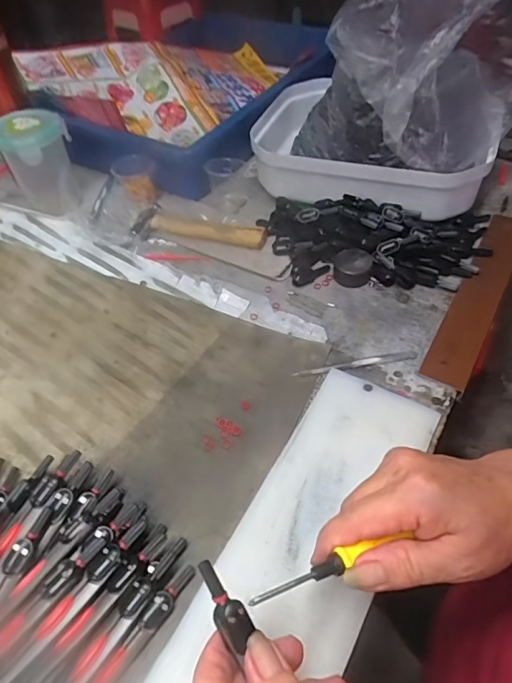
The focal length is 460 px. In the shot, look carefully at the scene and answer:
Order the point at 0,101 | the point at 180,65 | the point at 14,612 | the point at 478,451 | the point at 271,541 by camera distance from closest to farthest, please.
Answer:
the point at 14,612, the point at 271,541, the point at 0,101, the point at 180,65, the point at 478,451

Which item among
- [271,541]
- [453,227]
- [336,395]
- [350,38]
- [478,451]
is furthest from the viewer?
[478,451]

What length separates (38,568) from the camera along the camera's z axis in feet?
0.901

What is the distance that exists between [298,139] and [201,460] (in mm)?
437

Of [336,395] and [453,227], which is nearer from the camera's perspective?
[336,395]

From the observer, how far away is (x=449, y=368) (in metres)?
0.395

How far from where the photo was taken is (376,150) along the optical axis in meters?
0.485

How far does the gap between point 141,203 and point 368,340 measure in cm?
32.7

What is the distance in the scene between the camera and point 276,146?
695 millimetres

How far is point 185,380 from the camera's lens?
41.1 centimetres

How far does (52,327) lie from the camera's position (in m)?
0.465

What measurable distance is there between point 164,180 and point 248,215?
12.1 cm

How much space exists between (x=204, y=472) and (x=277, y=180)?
0.353 meters

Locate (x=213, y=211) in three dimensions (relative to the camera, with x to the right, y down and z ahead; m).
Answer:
(-0.054, -0.164, 0.590)

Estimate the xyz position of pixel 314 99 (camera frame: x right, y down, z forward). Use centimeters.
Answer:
(7.5, -31.3, 60.6)

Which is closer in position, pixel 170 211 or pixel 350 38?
pixel 350 38

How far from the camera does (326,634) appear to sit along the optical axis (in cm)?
26.3

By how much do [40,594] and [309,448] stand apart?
7.73 inches

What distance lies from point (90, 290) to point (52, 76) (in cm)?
39.6

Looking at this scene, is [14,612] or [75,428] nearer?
[14,612]

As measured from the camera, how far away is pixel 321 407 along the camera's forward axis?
1.212ft

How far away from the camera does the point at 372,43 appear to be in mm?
435

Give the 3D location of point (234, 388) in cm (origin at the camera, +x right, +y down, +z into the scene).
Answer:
(-1.9, 4.1, 40.0)
